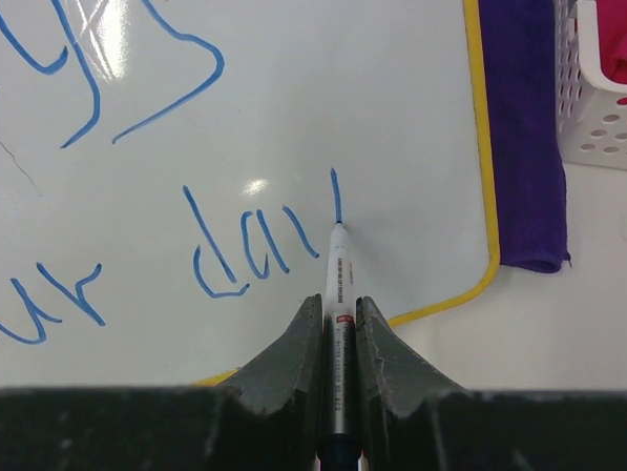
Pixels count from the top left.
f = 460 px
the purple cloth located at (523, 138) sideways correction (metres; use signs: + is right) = 0.123
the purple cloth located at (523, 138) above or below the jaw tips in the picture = above
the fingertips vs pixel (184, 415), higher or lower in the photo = higher
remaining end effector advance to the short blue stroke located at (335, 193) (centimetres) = 7.5
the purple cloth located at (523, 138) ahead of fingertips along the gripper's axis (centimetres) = 17.5
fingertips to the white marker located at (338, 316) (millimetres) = 19
